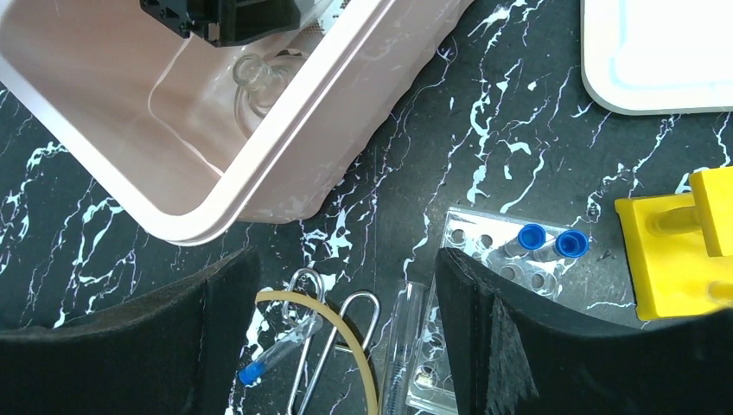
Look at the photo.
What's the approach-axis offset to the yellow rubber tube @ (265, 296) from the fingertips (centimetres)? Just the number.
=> 6.1
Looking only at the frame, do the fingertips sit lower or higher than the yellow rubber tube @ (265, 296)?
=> higher
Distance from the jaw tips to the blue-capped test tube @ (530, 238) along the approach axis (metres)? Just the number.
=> 0.026
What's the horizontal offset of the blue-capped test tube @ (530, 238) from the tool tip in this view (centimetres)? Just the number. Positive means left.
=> -9.1
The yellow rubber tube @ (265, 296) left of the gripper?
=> yes
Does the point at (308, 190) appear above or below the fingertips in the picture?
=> above
